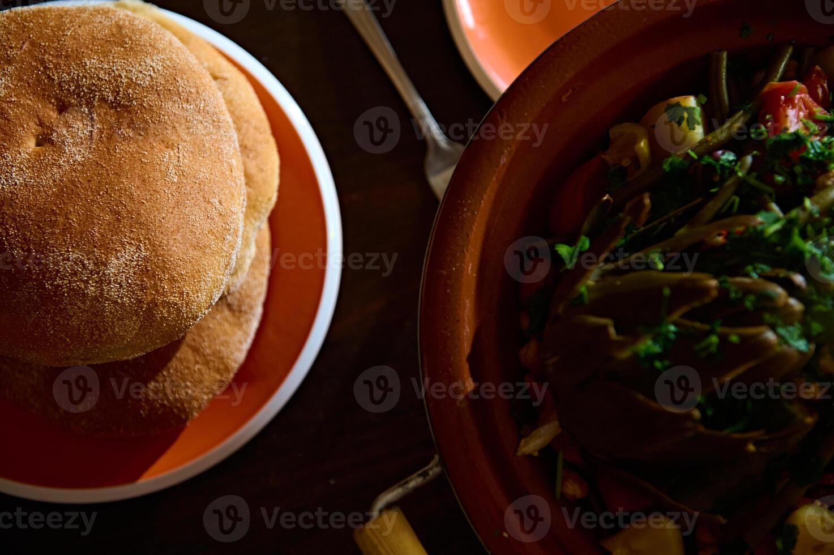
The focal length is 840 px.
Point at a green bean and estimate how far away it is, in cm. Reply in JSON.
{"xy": [713, 136], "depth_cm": 37.5}
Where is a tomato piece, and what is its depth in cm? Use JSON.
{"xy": [578, 196], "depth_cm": 38.9}
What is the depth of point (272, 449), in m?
0.51
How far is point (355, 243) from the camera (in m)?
0.53
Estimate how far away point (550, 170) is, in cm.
39.4
